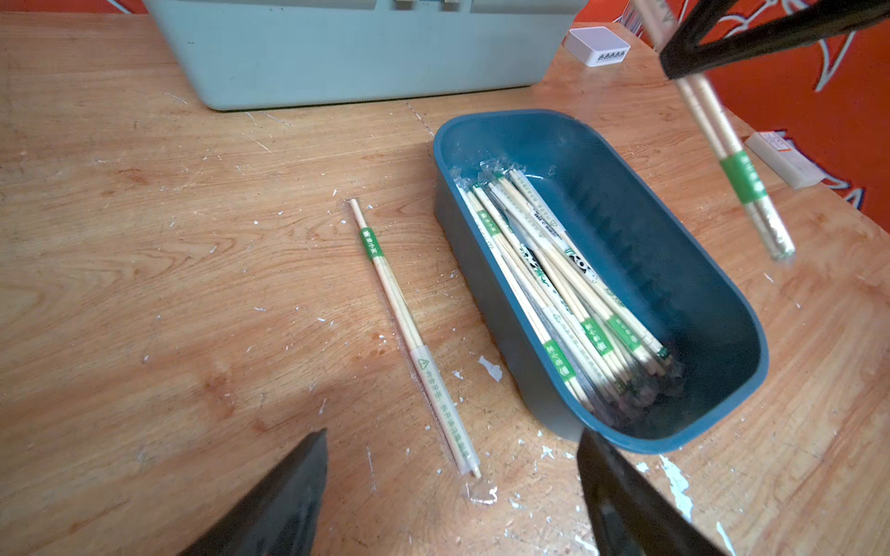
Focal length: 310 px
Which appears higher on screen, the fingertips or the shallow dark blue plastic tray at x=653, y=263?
The shallow dark blue plastic tray at x=653, y=263.

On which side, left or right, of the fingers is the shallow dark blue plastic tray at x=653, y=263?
Right.

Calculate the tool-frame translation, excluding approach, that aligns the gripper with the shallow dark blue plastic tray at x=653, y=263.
Right by 169 mm and down by 23 mm.

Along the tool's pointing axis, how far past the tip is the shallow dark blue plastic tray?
Approximately 169 mm.

